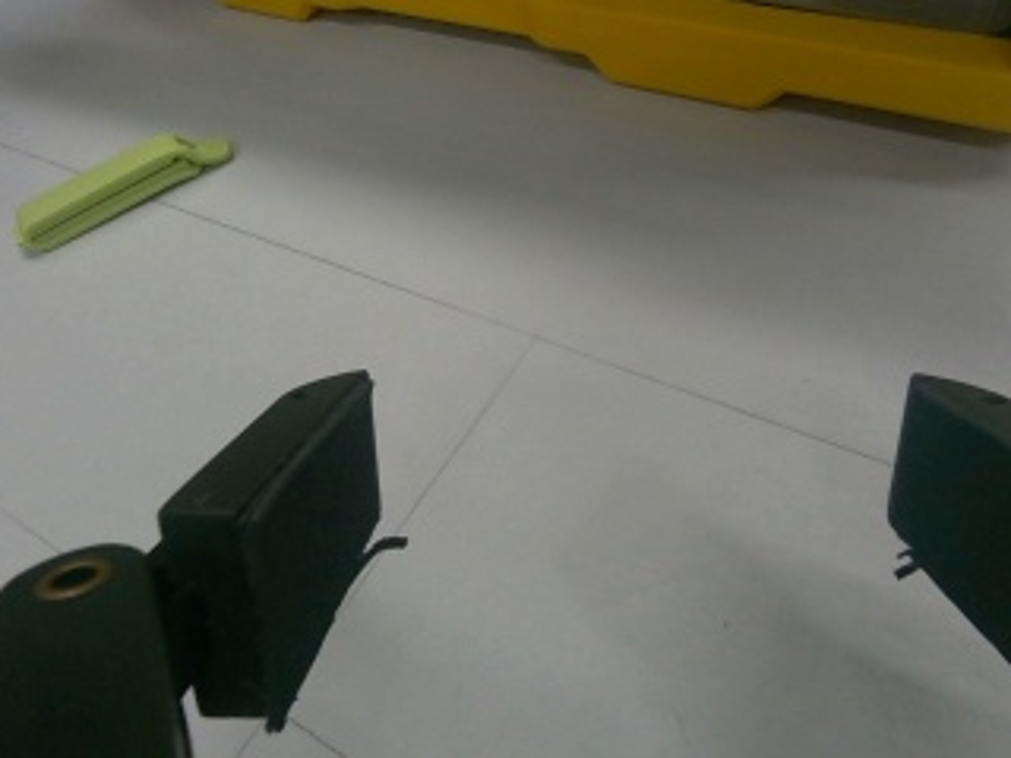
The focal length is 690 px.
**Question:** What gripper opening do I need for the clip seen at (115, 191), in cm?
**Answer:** 1.6 cm.

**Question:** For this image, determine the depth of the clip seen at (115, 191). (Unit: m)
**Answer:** 0.208 m.

